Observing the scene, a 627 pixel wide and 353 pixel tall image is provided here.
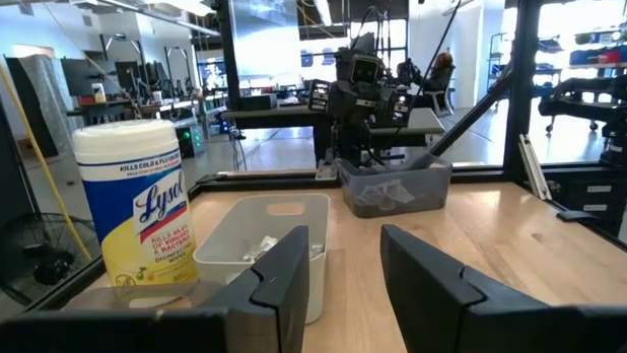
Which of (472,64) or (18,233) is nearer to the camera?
(18,233)

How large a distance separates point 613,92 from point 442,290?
995 mm

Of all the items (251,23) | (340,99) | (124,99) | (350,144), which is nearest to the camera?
(340,99)

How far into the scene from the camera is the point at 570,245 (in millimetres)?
454

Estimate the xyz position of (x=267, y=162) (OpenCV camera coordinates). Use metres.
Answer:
(-0.477, -0.140, 3.403)

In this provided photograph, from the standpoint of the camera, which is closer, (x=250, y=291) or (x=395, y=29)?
(x=250, y=291)

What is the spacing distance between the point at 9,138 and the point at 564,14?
18.652ft

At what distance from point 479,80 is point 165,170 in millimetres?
5468

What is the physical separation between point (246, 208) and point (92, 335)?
475 millimetres

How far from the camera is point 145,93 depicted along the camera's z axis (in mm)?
4668

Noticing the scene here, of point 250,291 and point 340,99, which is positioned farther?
point 340,99

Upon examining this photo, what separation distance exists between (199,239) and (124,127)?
26.1 cm

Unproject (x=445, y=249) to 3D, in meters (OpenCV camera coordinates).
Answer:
(0.191, 0.105, 0.473)

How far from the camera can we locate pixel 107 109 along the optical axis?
4.345 meters

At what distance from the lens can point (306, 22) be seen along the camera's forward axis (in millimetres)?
4307

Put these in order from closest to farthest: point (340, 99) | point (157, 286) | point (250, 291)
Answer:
1. point (250, 291)
2. point (157, 286)
3. point (340, 99)

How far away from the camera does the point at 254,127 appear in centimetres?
126.3

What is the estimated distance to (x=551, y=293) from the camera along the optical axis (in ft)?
1.188

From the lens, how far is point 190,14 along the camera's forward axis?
204.08 inches

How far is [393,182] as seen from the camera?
0.589m

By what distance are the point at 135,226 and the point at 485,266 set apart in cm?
42.8

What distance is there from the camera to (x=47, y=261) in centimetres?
165.8

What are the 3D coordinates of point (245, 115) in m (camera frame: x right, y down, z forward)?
(-0.261, -0.234, 1.254)
